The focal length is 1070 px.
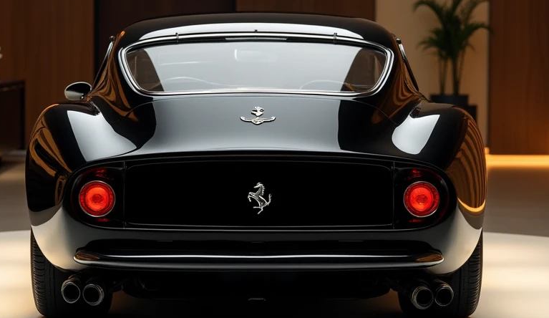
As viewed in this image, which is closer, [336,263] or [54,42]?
[336,263]

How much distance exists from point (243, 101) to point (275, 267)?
61 centimetres

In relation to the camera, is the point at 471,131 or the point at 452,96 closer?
the point at 471,131

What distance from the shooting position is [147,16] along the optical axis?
14.0 metres

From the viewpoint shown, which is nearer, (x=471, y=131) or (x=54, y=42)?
(x=471, y=131)

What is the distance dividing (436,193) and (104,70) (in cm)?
146

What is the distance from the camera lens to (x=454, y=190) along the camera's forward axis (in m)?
3.36

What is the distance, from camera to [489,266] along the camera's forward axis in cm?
531

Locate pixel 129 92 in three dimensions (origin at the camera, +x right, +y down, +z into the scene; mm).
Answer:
(-505, -231, 3736)

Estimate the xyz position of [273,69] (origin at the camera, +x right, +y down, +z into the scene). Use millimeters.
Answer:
(-5, -328, 3942)

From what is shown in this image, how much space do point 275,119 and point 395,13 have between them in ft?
34.4

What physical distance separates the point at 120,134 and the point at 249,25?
38.3 inches

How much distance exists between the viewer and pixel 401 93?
3868 millimetres

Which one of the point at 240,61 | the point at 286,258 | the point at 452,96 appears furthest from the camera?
the point at 452,96

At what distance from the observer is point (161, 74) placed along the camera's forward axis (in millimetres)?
3904

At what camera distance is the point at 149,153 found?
328 cm

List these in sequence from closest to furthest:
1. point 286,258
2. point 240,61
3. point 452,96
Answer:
point 286,258
point 240,61
point 452,96

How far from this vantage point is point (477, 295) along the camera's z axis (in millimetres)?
3865

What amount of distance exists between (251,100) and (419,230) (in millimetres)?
710

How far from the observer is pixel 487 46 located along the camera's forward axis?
13.6 m

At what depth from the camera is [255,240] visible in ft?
10.8

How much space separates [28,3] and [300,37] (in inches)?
396

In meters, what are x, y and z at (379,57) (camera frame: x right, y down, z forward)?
(0.40, -0.38, 4.06)
